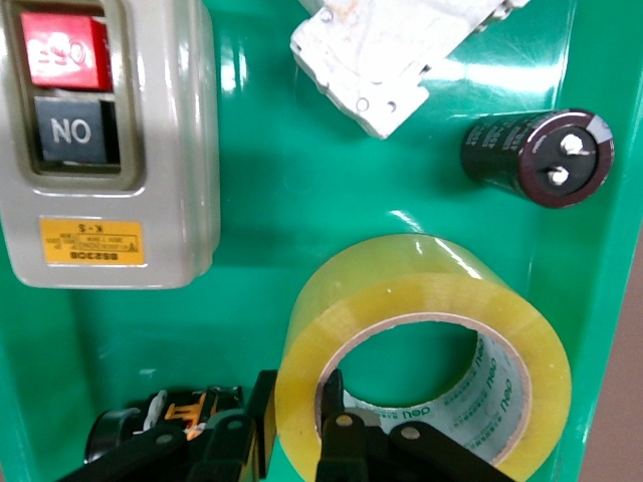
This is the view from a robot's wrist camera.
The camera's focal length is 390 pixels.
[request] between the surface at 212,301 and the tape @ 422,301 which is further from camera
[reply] The surface at 212,301.
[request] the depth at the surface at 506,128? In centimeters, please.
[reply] 13.0 centimeters.
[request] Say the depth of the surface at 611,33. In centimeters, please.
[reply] 14.0 centimeters.
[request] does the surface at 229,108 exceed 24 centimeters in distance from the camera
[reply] No.
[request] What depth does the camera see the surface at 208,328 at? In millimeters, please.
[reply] 186 millimeters.
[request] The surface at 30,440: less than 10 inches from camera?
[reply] Yes.
